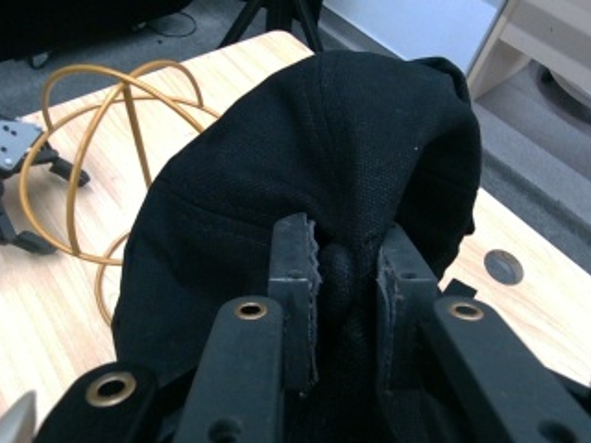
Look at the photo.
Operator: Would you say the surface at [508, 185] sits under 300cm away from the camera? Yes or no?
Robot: Yes.
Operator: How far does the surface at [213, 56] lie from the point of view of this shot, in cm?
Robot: 66cm.
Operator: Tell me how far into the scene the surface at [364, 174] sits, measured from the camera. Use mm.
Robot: 93mm.
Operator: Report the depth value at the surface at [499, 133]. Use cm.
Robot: 157cm.
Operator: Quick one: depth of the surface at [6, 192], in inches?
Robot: 18in.
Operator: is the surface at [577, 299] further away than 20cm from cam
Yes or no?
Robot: Yes.
